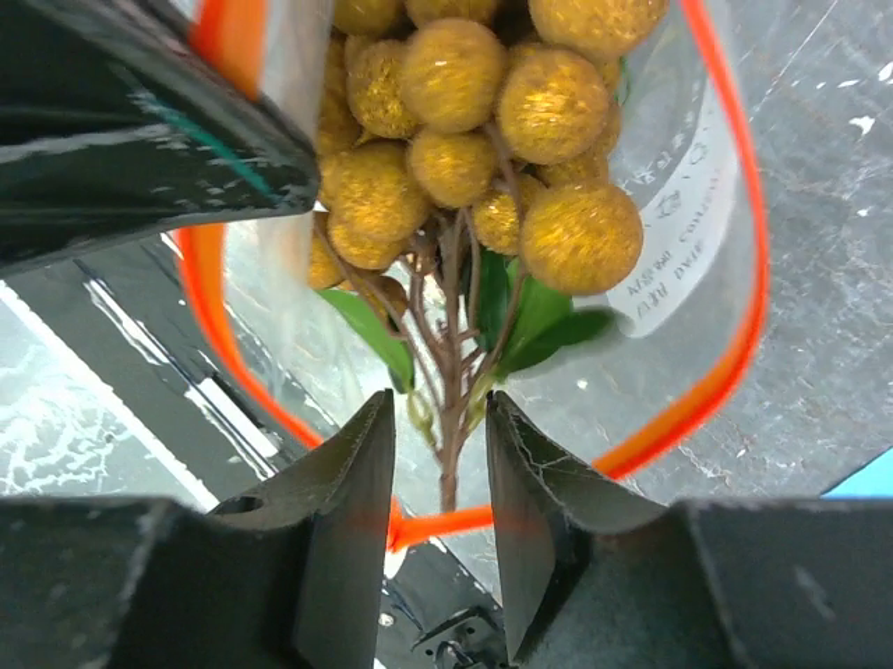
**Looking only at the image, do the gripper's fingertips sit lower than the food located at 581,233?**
yes

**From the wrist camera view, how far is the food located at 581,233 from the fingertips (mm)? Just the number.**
60

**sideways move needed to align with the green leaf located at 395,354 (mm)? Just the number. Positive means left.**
15

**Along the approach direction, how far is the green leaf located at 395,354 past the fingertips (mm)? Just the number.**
27

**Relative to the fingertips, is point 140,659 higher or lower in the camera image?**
lower

